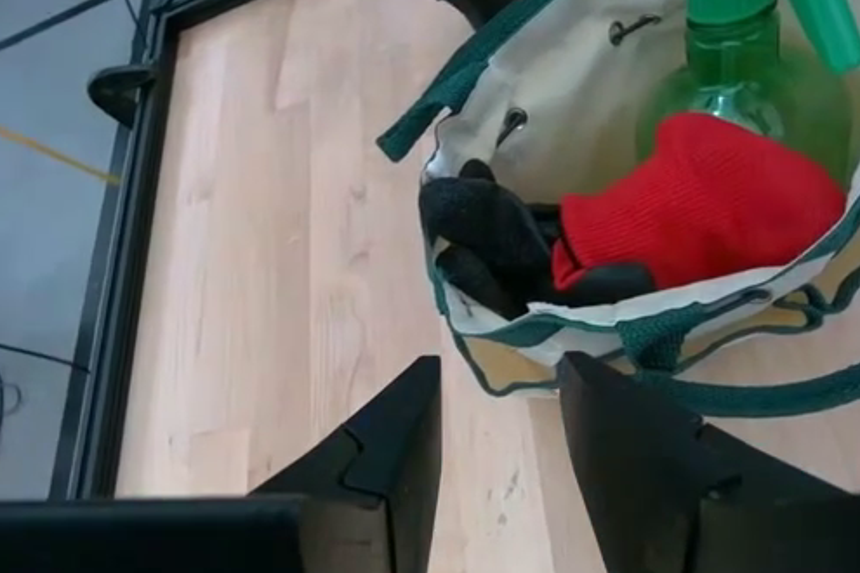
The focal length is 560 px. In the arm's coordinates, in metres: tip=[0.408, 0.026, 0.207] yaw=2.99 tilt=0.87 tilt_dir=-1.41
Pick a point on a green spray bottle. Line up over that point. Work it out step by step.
Green spray bottle: at (753, 52)
Going straight down, the gripper lands at: (606, 486)
Error right in the picture ≈ 0.085 m
Error up in the picture ≈ 0.137 m
Picture right, in the arm's axes = (cos(yaw), sin(yaw)) = (cos(2.99), sin(2.99)) = (-0.989, 0.151)
Picture up, in the arm's axes = (-sin(yaw), cos(yaw)) = (-0.151, -0.989)
Move = error right × picture right + error up × picture up = 0.085 × (-0.989, 0.151) + 0.137 × (-0.151, -0.989) = (-0.105, -0.123) m
Goal = tip + move = (0.408, 0.026) + (-0.105, -0.123) = (0.303, -0.097) m
Distance to move = √((-0.105)² + (-0.123)²) = 0.162 m
Lined up to begin with (within 0.02 m)? 0.162 ≥ 0.02, so no
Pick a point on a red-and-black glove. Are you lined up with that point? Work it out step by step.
Red-and-black glove: at (674, 209)
Going straight down, the gripper lands at: (606, 486)
Error right in the picture ≈ 0.047 m
Error up in the picture ≈ 0.077 m
Picture right, in the arm's axes = (cos(yaw), sin(yaw)) = (cos(2.99), sin(2.99)) = (-0.989, 0.151)
Picture up, in the arm's axes = (-sin(yaw), cos(yaw)) = (-0.151, -0.989)
Move = error right × picture right + error up × picture up = 0.047 × (-0.989, 0.151) + 0.077 × (-0.151, -0.989) = (-0.058, -0.069) m
Goal = tip + move = (0.408, 0.026) + (-0.058, -0.069) = (0.350, -0.043) m
Distance to move = √((-0.058)² + (-0.069)²) = 0.090 m
Lined up (within 0.02 m)? 0.090 ≥ 0.02, so no
